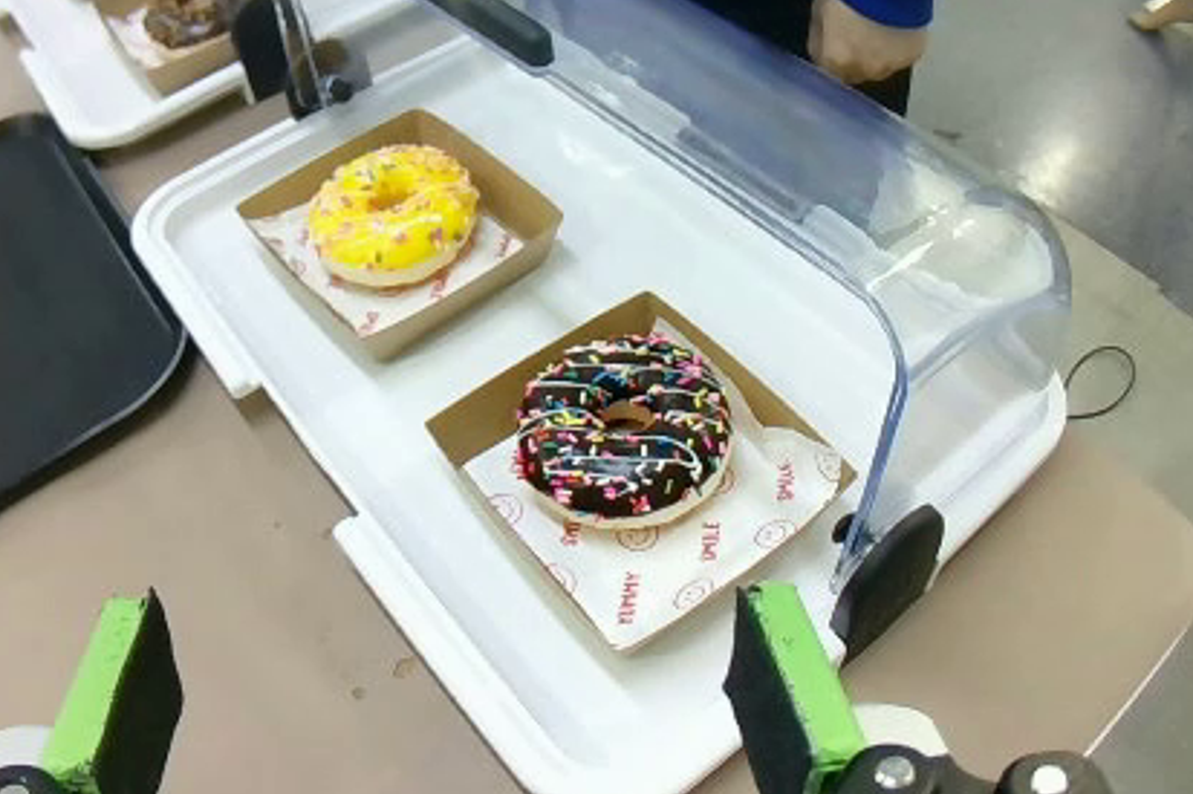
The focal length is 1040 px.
Query: Width of the yellow donut at (391, 217) please. [inches] Tell me briefly.
Result: I'd say 3.6 in.
